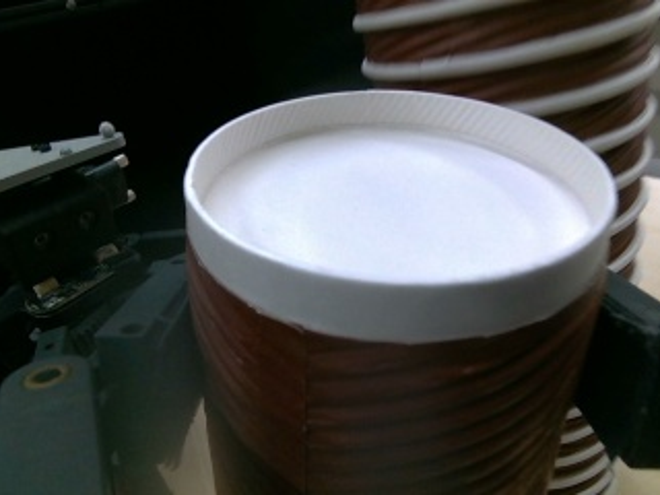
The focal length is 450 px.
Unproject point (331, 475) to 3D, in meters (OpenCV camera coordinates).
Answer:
(0.000, 0.033, 0.064)

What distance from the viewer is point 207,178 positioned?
0.078 metres

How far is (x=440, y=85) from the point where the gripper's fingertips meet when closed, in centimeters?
5.5

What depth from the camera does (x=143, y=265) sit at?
0.666ft

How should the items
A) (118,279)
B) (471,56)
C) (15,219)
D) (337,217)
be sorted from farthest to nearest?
(118,279) → (15,219) → (471,56) → (337,217)

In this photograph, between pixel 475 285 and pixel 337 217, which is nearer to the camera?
pixel 475 285

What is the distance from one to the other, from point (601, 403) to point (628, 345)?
14 millimetres

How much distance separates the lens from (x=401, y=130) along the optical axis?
98 millimetres

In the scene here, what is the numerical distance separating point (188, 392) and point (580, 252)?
0.065m

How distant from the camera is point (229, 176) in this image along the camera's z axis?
0.271ft

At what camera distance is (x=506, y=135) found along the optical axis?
88mm

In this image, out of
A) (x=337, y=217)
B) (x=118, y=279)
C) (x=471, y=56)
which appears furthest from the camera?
(x=118, y=279)

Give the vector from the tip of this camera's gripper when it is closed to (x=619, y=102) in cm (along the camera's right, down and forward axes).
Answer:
(6.7, -4.5, 0.6)

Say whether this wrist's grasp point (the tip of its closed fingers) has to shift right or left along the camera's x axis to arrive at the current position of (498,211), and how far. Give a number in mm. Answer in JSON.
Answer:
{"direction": "right", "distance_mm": 18}

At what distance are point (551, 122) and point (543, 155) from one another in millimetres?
42

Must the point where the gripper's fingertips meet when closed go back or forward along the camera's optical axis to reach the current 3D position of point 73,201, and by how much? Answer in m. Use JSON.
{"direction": "forward", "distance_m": 0.070}

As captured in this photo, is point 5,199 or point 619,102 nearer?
point 619,102

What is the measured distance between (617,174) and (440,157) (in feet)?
0.238

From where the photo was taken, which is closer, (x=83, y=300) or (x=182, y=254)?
(x=83, y=300)

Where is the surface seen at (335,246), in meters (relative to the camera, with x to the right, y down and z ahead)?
(0.001, 0.000, 0.069)

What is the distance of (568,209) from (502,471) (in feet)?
0.140

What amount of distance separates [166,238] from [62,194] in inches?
1.92

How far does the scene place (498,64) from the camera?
10.9cm

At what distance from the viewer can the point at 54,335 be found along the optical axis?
17.0 centimetres

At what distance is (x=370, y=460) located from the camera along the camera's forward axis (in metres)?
0.062

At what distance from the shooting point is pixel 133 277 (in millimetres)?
196

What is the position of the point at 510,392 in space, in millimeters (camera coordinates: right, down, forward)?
(25, 20, 61)
